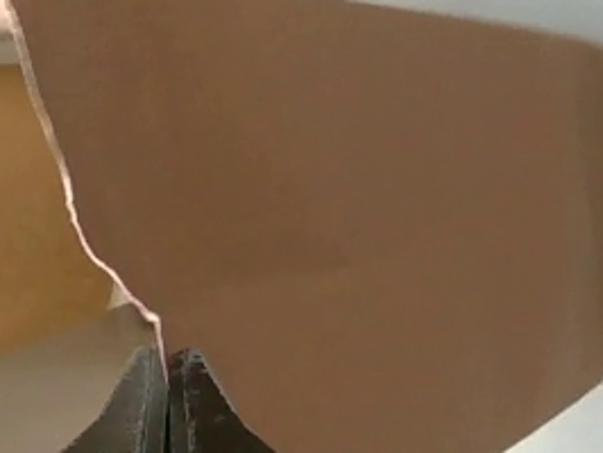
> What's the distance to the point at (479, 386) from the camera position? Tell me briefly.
Somewhere near 23.7 cm.
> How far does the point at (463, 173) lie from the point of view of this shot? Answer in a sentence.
That's 23.6 cm.
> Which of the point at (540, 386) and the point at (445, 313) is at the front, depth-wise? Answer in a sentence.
The point at (445, 313) sits closer.
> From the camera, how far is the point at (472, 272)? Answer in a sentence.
The camera is 23.7 cm from the point at (472, 272).
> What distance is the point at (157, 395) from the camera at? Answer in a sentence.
I'd say 11.7 cm.
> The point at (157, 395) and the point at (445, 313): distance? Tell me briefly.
About 12.1 cm, straight-line.
